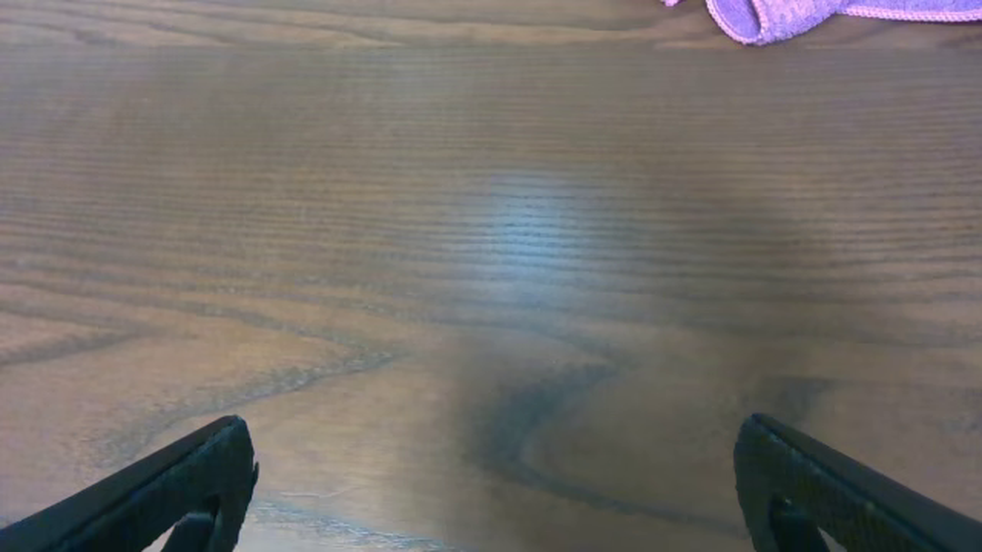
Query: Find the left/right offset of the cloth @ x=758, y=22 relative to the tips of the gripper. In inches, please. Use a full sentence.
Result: Seen from the wrist camera, the cloth @ x=758, y=22 is offset from the fingertips by 5.6 in to the right.
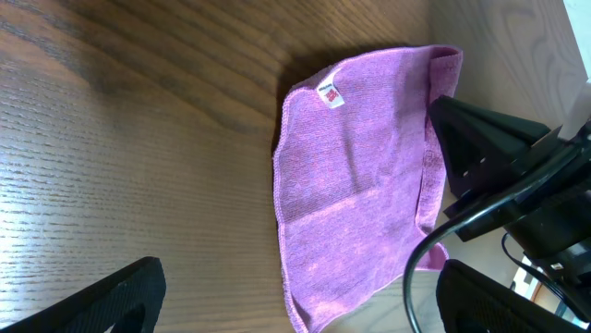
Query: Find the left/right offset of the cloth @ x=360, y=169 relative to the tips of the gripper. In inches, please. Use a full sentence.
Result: Seen from the wrist camera, the cloth @ x=360, y=169 is offset from the fingertips by 2.5 in to the right.
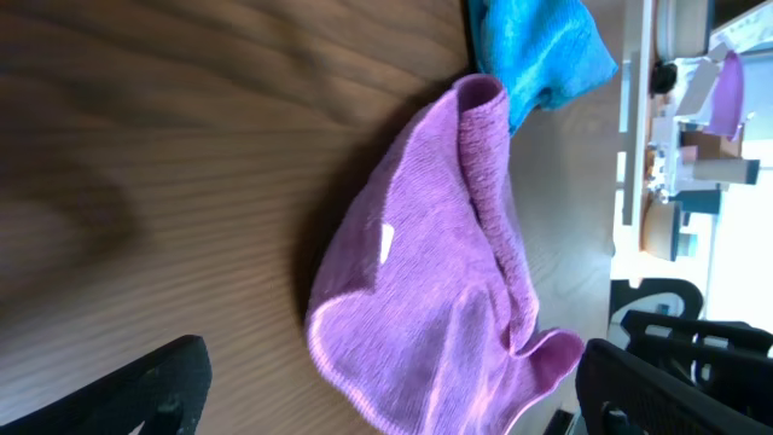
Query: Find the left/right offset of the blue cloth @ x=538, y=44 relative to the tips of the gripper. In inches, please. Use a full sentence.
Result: Seen from the wrist camera, the blue cloth @ x=538, y=44 is offset from the fingertips by 3.7 in to the right.
